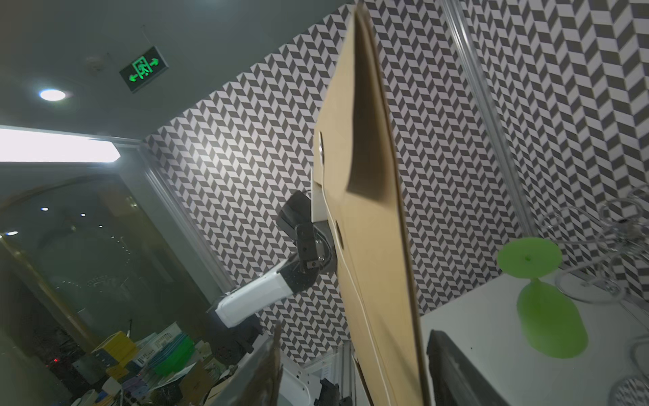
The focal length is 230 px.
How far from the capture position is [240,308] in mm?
439

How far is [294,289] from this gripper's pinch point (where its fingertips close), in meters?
0.34

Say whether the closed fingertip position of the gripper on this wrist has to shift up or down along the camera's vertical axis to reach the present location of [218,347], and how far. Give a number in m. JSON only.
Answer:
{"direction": "down", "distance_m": 0.207}

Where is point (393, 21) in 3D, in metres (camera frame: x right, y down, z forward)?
(0.157, -0.501, 0.641)

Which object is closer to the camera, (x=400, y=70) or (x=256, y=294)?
(x=256, y=294)

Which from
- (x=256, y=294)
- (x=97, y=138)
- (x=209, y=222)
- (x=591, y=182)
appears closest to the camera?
(x=256, y=294)

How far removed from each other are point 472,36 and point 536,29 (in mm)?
200

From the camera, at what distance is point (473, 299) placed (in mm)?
736

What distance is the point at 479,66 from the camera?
0.64 meters

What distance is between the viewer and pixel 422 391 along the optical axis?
0.07 m

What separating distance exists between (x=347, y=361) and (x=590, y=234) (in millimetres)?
745

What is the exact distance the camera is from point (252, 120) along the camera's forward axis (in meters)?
0.69

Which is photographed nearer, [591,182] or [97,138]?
[591,182]

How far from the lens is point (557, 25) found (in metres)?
0.42

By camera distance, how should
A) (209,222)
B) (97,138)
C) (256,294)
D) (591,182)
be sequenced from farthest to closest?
(209,222) > (97,138) > (591,182) > (256,294)

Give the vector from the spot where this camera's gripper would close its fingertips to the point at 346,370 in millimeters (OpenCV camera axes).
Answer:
(23, 422, 626)

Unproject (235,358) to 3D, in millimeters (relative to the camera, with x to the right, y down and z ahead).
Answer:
(-211, 281, 463)

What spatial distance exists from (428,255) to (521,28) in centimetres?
59.1

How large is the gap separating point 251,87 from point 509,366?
3.097 ft

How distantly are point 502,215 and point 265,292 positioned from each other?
76.3 centimetres

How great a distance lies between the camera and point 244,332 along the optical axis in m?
0.47

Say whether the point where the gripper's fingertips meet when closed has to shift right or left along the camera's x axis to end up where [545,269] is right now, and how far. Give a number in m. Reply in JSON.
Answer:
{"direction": "right", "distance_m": 0.265}

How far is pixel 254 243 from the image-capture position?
77.3cm

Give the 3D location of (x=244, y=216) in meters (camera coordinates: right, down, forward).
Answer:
(-0.311, 0.018, 0.753)

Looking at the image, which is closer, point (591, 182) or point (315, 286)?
point (591, 182)

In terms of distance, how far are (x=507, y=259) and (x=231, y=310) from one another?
486 millimetres

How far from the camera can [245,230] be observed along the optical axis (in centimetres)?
76.3
